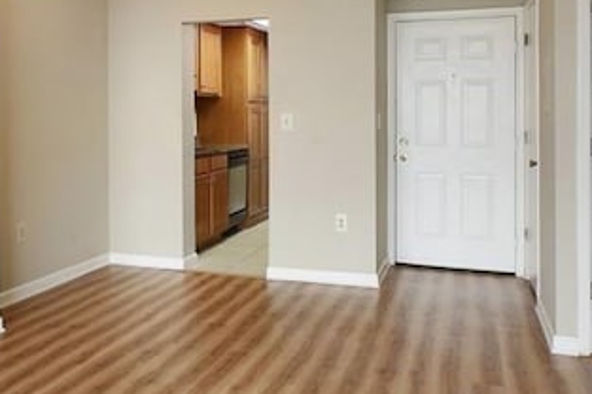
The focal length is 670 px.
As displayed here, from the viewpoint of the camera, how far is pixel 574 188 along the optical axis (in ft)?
12.0

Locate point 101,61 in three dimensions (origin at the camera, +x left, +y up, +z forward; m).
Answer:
(1.61, 1.12, 5.38)

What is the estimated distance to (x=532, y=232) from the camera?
5111mm

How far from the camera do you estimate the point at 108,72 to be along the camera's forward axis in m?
5.50

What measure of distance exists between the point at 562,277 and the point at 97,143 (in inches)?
139

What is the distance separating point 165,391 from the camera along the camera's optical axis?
308cm

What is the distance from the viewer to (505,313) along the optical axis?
14.9ft

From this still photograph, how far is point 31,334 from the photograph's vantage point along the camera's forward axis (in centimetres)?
376

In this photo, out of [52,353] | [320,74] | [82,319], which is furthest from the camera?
[320,74]

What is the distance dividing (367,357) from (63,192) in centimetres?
262

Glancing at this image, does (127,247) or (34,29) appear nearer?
(34,29)

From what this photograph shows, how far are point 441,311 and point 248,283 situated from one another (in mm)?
1424

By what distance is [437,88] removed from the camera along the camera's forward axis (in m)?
5.67

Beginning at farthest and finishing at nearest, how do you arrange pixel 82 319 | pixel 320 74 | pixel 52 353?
pixel 320 74 → pixel 82 319 → pixel 52 353

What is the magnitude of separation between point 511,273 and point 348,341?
222 centimetres

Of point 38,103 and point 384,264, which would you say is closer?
point 38,103

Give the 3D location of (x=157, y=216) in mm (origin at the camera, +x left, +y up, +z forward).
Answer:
(1153, -165, 5512)

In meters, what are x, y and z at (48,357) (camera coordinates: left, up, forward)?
(1.29, -0.84, 3.42)

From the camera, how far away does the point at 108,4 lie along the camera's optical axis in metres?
5.45

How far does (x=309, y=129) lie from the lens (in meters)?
5.14

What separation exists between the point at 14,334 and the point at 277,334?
4.99 feet

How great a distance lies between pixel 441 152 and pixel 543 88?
5.45 feet

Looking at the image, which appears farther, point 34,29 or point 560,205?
point 34,29
